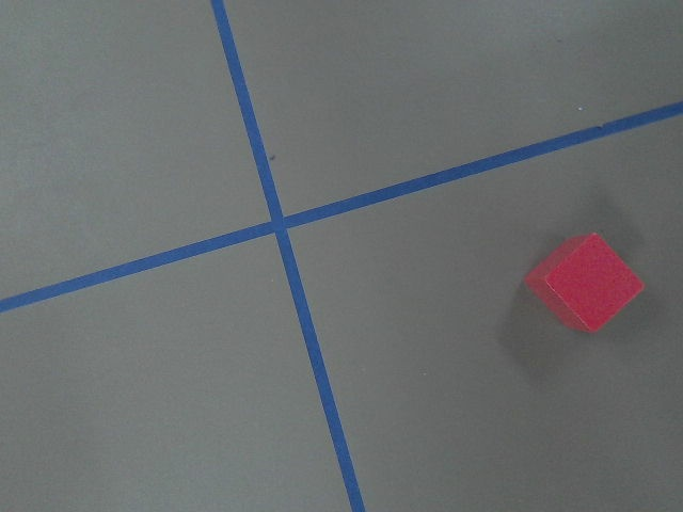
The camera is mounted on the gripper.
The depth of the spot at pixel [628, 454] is 15 in.
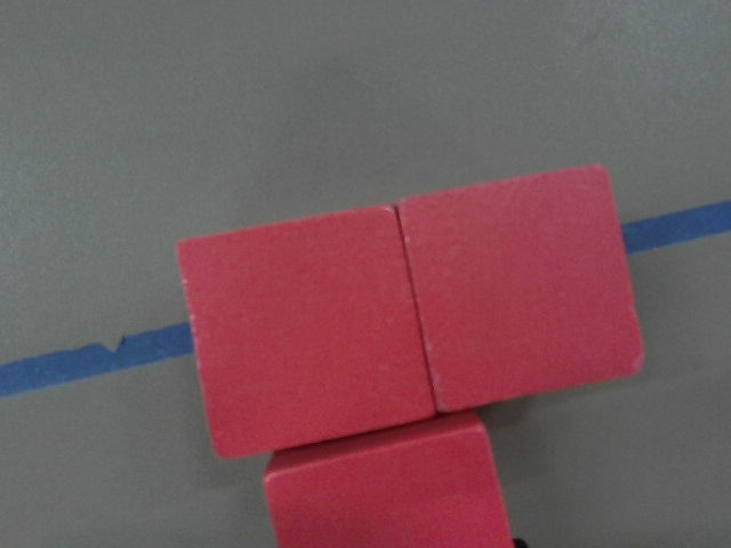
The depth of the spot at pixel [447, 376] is 5 in.
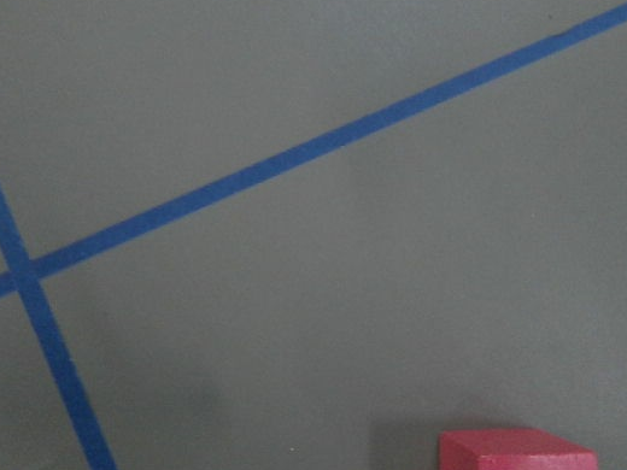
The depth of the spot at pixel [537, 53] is 13 in.
